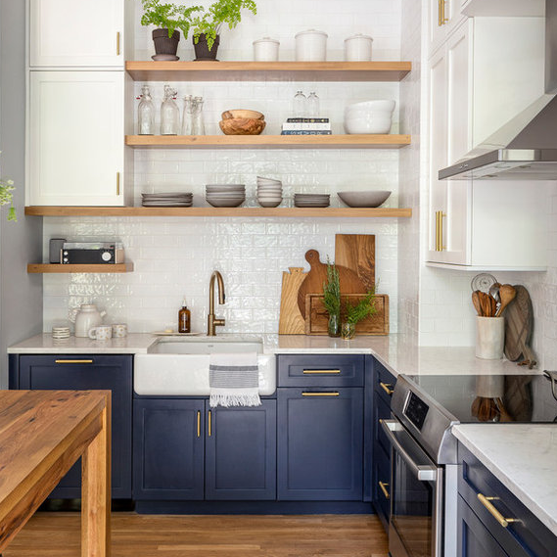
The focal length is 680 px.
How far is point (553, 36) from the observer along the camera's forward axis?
8.25ft

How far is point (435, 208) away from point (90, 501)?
2141 mm

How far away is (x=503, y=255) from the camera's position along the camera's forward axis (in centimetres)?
293

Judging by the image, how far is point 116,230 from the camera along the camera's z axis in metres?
4.12

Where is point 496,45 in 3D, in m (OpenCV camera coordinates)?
(0.91, -0.97, 2.78)

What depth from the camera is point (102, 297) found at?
413 cm

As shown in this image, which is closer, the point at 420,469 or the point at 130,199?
the point at 420,469

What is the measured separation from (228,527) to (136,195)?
1.98 m

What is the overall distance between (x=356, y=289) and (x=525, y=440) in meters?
2.29

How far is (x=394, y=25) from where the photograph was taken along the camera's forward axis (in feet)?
13.4

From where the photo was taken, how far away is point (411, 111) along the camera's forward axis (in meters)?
3.79

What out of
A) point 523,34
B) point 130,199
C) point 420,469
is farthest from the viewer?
point 130,199

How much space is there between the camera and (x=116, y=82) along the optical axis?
12.3 ft

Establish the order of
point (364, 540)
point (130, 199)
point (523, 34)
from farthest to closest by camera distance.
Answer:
point (130, 199) > point (364, 540) > point (523, 34)

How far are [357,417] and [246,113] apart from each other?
1.79m

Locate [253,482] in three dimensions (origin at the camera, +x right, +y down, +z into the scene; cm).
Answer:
(-13, 106, 356)

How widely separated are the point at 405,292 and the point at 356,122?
1.01m

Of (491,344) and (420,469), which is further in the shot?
(491,344)

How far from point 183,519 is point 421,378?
1.61m

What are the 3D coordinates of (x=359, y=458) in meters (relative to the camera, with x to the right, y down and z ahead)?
(0.42, 0.94, 3.57)

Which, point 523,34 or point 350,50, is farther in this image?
point 350,50

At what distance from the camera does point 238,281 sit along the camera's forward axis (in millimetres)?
4146

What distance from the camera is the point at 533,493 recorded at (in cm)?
145
